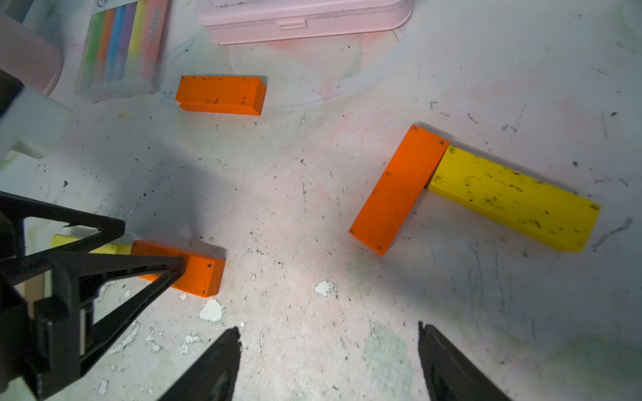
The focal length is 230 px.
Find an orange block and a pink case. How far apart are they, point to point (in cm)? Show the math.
Orange block: at (413, 164), depth ≈ 15.9 cm
Pink case: at (237, 21), depth ≈ 20.6 cm
Gap across the image ≈ 19.3 cm
Depth gap = 20.6 − 15.9 = 4.7 cm
Distance = √(gap across the image² + depth gap²) = √(19.3² + 4.7²) = 19.9 cm
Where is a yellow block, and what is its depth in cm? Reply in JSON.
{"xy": [529, 205], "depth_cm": 13.9}
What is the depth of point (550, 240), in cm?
13.7
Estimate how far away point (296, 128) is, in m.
0.206
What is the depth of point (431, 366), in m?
0.083
